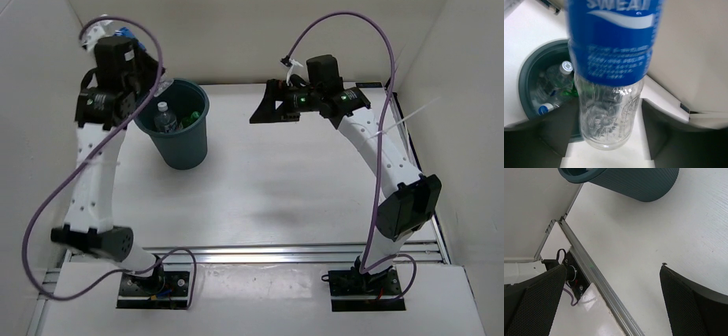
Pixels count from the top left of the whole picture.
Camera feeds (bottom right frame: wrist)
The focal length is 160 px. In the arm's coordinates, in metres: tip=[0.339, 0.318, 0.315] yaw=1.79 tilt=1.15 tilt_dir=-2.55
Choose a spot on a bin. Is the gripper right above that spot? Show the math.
Bin: at (643, 175)
Going straight down, the gripper lands at: (694, 269)
Error right in the image ≈ -0.053 m
Error up in the image ≈ 0.193 m
Image right, in the arm's axes = (cos(yaw), sin(yaw)) = (cos(1.79), sin(1.79)) = (-0.217, 0.976)
Image up, in the arm's axes = (-sin(yaw), cos(yaw)) = (-0.976, -0.217)
Move = error right × image right + error up × image up = -0.053 × (-0.217, 0.976) + 0.193 × (-0.976, -0.217) = (-0.177, -0.094) m
New position = tip + move = (0.339, 0.318) + (-0.177, -0.094) = (0.162, 0.224) m
Distance to move = √((-0.177)² + (-0.094)²) = 0.200 m
Lined up (within 0.02 m)? 0.200 ≥ 0.02, so no
